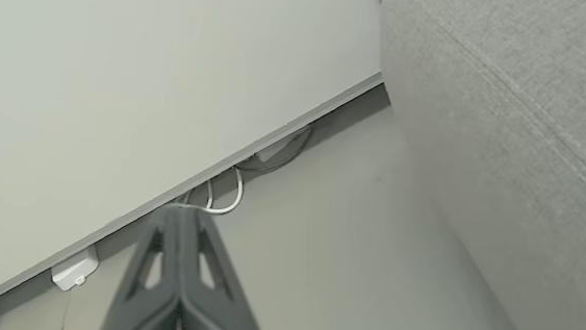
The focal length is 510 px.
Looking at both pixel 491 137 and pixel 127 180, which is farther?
pixel 127 180

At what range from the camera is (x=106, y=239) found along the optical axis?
0.985 meters

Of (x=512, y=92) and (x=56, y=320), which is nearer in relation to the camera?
(x=512, y=92)

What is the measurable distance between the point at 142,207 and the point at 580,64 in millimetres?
730

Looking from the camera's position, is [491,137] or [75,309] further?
[75,309]

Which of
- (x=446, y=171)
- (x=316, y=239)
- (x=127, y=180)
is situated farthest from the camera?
(x=127, y=180)

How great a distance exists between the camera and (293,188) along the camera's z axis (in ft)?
2.794

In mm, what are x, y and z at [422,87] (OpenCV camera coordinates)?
(90, -55, 400)

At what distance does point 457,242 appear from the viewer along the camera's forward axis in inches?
25.89

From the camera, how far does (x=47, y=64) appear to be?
0.690 metres

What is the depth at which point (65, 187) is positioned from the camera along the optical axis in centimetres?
81.0

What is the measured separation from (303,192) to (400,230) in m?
0.184

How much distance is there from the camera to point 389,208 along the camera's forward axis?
2.425 ft

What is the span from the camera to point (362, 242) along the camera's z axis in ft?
2.347

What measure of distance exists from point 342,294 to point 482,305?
0.161m

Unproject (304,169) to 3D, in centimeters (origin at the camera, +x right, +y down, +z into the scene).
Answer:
(1.5, 0.8, 87.5)

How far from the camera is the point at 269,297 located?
70.9cm

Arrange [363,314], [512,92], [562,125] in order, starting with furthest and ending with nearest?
[363,314]
[512,92]
[562,125]

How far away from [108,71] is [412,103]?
1.547 feet

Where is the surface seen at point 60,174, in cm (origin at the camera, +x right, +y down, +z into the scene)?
(-38.6, 1.4, 79.2)

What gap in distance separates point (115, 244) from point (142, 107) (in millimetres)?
336

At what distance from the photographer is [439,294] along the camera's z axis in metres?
0.616

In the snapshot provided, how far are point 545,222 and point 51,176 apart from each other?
737 mm
